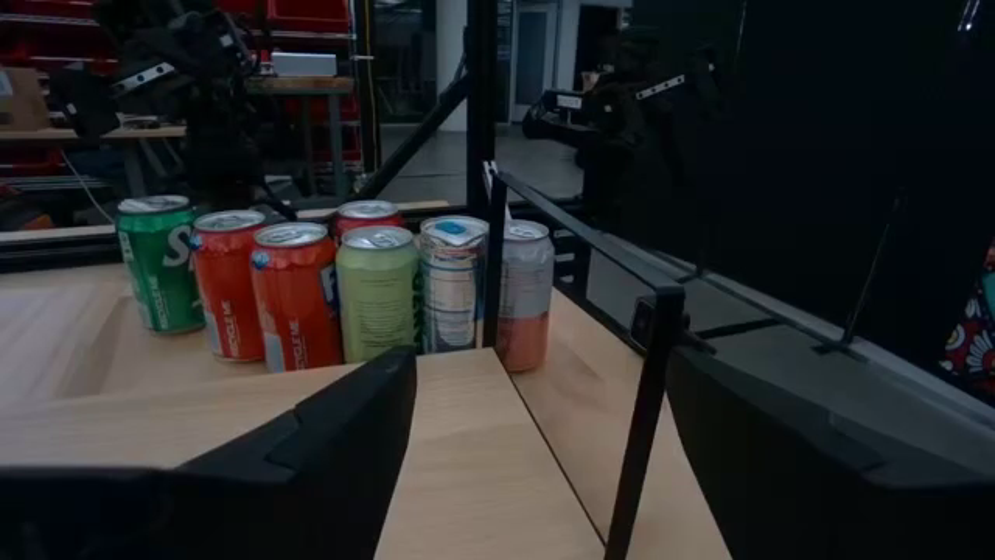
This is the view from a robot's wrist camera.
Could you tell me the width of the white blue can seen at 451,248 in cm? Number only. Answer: 4.6
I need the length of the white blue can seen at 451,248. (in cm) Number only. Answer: 10.3
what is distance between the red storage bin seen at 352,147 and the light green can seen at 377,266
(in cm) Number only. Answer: 357.0
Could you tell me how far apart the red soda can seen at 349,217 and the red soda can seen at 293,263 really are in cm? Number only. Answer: 8.3
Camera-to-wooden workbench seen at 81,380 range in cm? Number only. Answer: 40.9
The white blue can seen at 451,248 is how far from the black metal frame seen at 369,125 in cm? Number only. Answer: 356.0
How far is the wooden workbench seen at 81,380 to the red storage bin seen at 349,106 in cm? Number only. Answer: 317.7
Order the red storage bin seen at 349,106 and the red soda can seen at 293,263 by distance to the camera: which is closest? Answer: red soda can
